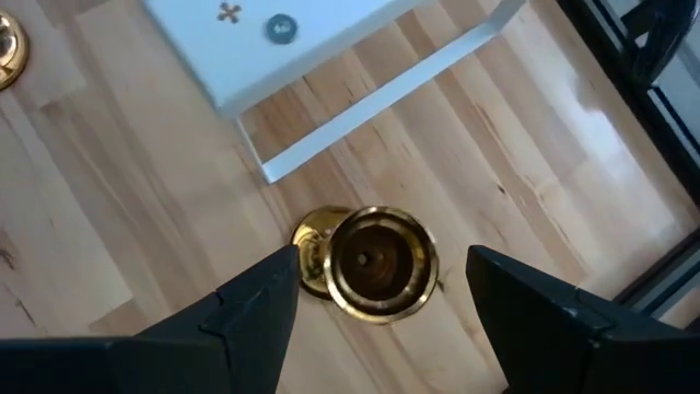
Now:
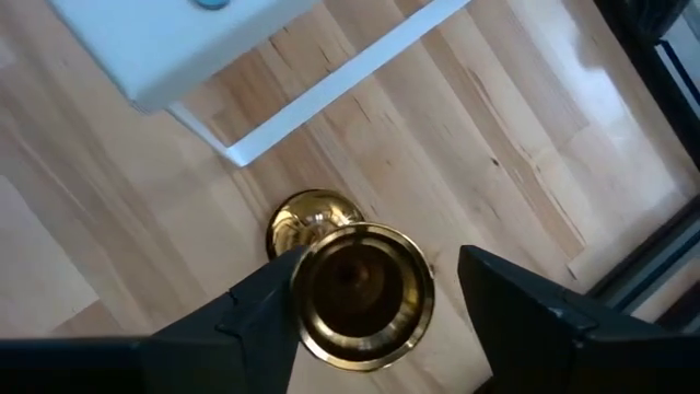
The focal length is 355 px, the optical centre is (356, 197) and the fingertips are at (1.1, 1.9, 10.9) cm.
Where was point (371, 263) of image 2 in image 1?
[386, 248]
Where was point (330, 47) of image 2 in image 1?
[355, 83]
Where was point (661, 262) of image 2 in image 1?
[661, 290]
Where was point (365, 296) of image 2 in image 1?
[385, 274]
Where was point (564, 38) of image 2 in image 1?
[564, 81]
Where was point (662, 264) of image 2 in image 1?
[662, 292]
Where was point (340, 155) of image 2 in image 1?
[359, 178]
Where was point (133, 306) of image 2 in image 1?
[164, 307]
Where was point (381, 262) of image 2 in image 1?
[394, 245]
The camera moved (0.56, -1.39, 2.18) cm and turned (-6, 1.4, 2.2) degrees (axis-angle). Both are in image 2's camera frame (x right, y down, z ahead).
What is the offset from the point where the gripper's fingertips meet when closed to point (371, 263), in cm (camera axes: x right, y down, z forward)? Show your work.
Same point in image 1: (386, 248)
Lens distortion: small
Without the rotation = (386, 248) rotated by (6, -1.4, -2.2) degrees = (378, 209)
Parallax in y = 209 - 263 = -54 px
Pixels from centre = 209 - 197 = 12 px
Depth = (focal length * move down - pixels from centre * move ahead) / parallax = (355 * (-1.39) - 12 * 2.18) / (-54) = (-493.45 - 26.16) / (-54) = -519.61 / (-54) = 9.6 cm
Right of the camera = (x - centre x) * depth / focal length = (371 - 356) * 9.6 / 355 = 0.4 cm
Down from the camera = (y - centre y) * depth / focal length = (263 - 197) * 9.6 / 355 = 1.8 cm
Offset = (right, down, depth) - fingertips = (0.4, 1.8, 9.6) - (1.1, 1.9, 10.9) = (-0.7, -0.1, -1.3) cm
Would closing now pinch that exact spot? yes
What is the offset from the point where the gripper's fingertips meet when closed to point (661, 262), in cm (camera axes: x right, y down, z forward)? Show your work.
Same point in image 1: (661, 290)
Lens distortion: small
Without the rotation = (661, 290) rotated by (6, -1.4, -2.2) degrees = (643, 239)
Parallax in y = 239 - 262 = -23 px
Pixels from centre = 239 - 197 = 42 px
Depth = (focal length * move down - pixels from centre * move ahead) / parallax = (355 * (-1.39) - 42 * 2.18) / (-23) = (-493.45 - 91.56) / (-23) = -585.01 / (-23) = 25.4 cm
Right of the camera ≈ 22.1 cm
Down from the camera ≈ 4.7 cm
Offset = (right, down, depth) - fingertips = (22.1, 4.7, 25.4) - (1.1, 1.9, 10.9) = (21.0, 2.8, 14.5) cm
Would closing now pinch that exact spot? no
